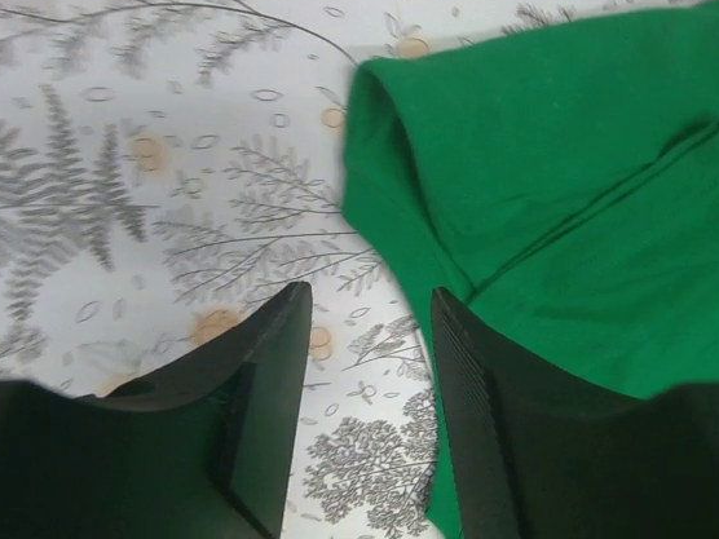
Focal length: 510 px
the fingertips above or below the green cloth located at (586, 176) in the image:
below
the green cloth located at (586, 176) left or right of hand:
right
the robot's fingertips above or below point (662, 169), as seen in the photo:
below
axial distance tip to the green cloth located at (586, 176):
7.1 cm
